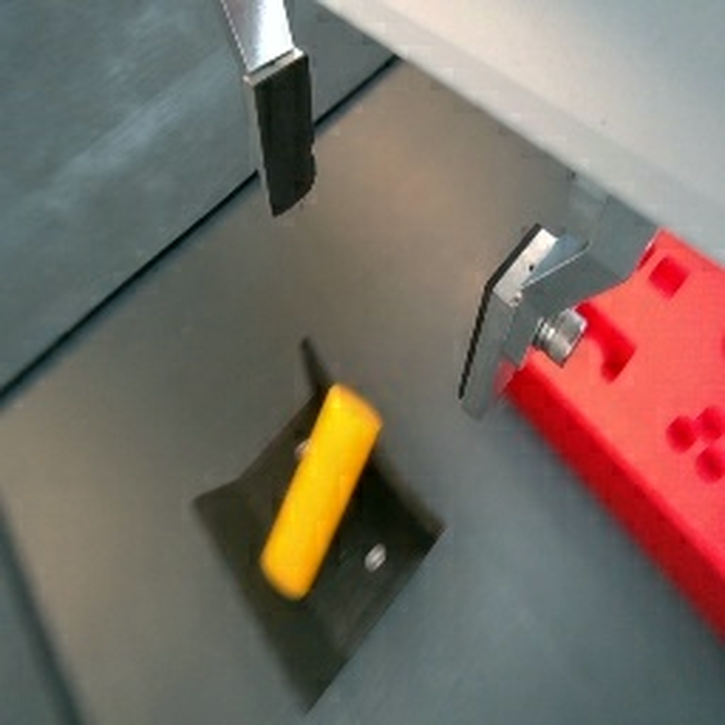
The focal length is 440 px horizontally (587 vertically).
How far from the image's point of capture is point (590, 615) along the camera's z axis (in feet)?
0.949

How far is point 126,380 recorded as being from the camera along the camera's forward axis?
35.4 centimetres

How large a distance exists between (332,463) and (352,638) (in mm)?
94

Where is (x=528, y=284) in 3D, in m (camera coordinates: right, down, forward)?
(0.041, -0.014, 0.103)

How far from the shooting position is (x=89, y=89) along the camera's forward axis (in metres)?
0.347

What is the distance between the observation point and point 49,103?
1.110ft

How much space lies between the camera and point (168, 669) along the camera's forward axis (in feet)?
0.940

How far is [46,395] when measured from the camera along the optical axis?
1.155 feet

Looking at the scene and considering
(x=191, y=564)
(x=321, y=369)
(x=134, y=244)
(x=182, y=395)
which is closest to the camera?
(x=321, y=369)

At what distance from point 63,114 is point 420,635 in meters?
0.394

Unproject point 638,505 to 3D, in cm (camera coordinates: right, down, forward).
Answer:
(18.2, 6.9, 28.1)

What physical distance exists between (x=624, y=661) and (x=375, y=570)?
0.165m

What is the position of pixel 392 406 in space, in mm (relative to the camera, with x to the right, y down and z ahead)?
(29, 25, 340)

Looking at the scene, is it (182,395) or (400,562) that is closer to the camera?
(400,562)

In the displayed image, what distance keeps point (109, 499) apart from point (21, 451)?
0.267 ft

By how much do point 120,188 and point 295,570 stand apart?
27.5 cm

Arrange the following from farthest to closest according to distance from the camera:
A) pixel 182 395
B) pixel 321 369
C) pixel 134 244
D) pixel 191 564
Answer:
pixel 134 244, pixel 182 395, pixel 191 564, pixel 321 369

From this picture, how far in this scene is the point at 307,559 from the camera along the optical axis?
27.1cm

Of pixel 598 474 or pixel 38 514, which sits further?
pixel 38 514

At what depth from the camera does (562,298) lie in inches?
3.86

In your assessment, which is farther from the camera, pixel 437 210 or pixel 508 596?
pixel 437 210

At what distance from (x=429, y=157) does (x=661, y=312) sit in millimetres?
219

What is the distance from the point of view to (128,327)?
369 mm
